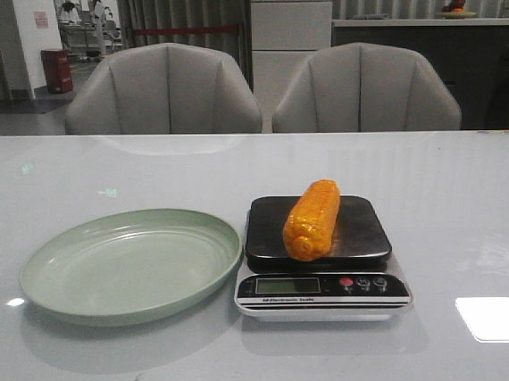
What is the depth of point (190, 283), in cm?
41.2
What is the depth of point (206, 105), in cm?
118.8
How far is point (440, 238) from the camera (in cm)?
50.9
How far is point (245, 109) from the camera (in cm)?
112.8
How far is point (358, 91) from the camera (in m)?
1.226
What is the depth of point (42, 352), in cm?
34.1
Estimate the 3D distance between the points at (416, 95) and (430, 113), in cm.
7.3
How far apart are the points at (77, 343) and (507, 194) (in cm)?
57.8
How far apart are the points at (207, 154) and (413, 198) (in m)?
0.398
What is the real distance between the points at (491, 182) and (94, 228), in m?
0.569
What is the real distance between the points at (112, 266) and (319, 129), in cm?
85.8
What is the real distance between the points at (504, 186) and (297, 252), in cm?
44.8
